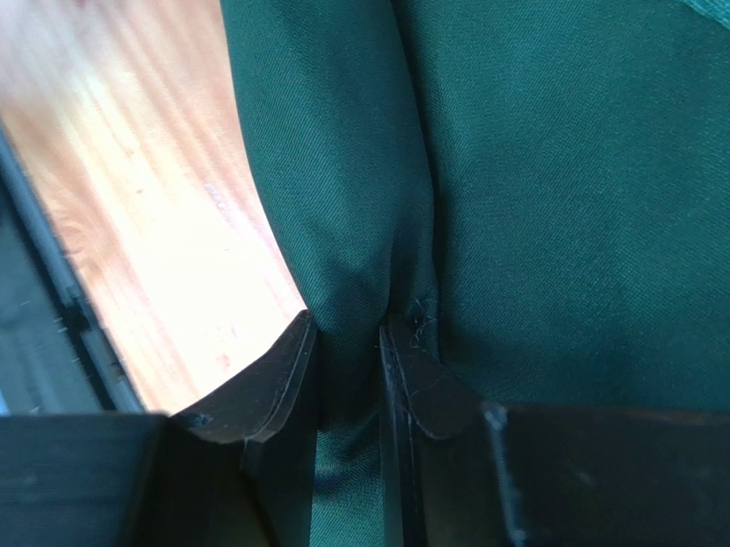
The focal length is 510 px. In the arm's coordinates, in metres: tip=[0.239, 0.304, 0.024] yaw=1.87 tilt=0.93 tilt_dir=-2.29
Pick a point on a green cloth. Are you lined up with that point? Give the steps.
Green cloth: pixel (553, 155)
Where the gripper would land, going straight down: (368, 316)
Error right in the picture: about 0.055 m
Error up in the picture: about 0.046 m
Picture right, in the arm's axes = (cos(yaw), sin(yaw)) = (cos(1.87), sin(1.87)) = (-0.295, 0.956)
Picture up, in the arm's axes = (-sin(yaw), cos(yaw)) = (-0.956, -0.295)
Move = error right * picture right + error up * picture up = 0.055 * (-0.295, 0.956) + 0.046 * (-0.956, -0.295) = (-0.060, 0.039) m
Target = tip + move = (0.239, 0.304) + (-0.060, 0.039) = (0.179, 0.343) m
Length of the move = sqrt((-0.060)^2 + 0.039^2) = 0.072 m
Lined up (within 0.02 m)? 0.072 >= 0.02, so no
